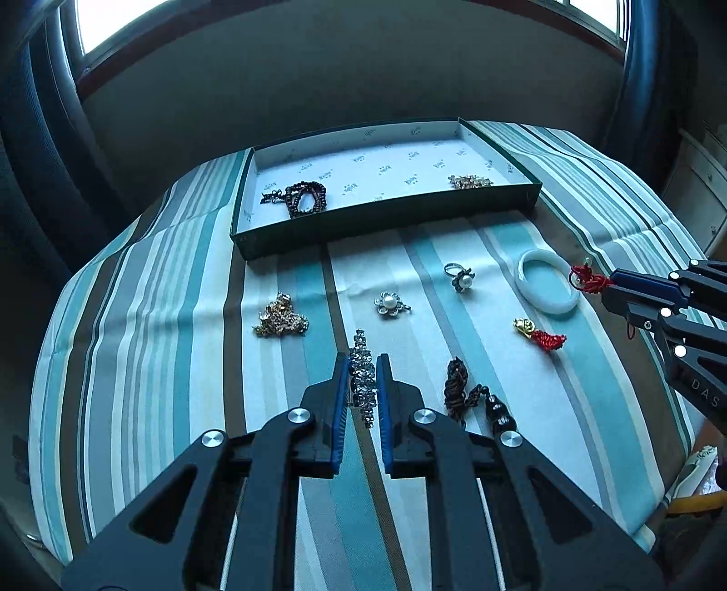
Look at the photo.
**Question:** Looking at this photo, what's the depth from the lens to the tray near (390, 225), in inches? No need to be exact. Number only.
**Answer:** 10

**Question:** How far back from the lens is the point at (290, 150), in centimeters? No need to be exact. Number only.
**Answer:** 37

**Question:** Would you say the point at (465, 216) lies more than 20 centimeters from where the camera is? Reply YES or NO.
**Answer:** YES

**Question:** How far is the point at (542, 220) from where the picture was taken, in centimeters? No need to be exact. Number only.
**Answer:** 27

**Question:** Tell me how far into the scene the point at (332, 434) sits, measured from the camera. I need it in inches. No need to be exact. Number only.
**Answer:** 3

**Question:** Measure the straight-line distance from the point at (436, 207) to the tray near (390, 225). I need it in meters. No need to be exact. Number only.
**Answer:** 0.05

